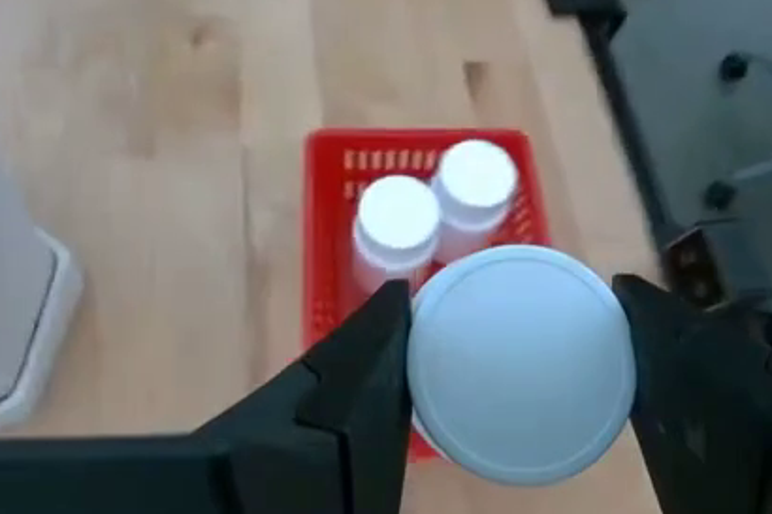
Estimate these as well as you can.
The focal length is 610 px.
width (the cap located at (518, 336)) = 3 centimeters.
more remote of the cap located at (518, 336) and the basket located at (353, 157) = The basket.
